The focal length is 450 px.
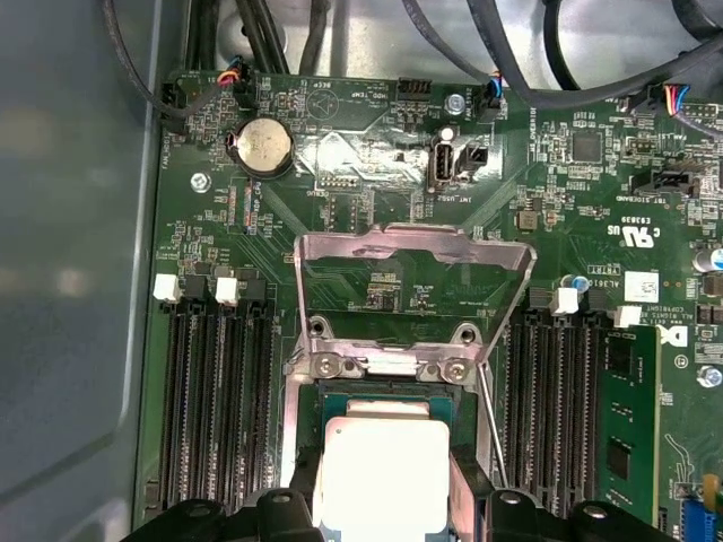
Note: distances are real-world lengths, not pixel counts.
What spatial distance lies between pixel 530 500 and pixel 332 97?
0.482 feet

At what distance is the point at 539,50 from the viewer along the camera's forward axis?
0.613ft

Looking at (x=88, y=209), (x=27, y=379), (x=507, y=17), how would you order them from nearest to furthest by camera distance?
1. (x=27, y=379)
2. (x=88, y=209)
3. (x=507, y=17)

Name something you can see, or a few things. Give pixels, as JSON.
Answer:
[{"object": "metal load plate", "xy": [463, 246]}]

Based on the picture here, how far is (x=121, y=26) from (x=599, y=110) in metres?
0.173

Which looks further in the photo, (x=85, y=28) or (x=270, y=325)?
(x=270, y=325)

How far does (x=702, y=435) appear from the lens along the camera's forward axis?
0.166m

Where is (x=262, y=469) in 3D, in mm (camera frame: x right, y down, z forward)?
(-35, 70, 161)

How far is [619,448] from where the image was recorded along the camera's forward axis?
0.148m

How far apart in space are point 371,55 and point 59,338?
6.04 inches

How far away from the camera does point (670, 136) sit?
0.566 feet

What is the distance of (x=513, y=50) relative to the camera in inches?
7.41

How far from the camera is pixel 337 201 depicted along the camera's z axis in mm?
169

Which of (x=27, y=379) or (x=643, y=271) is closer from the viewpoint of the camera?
(x=27, y=379)

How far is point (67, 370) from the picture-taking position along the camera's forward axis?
0.124m

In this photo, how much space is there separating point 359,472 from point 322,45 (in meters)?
0.167

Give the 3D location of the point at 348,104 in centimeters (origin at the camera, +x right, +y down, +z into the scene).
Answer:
(-0.4, -6.5, 17.1)

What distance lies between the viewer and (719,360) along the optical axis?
0.552ft
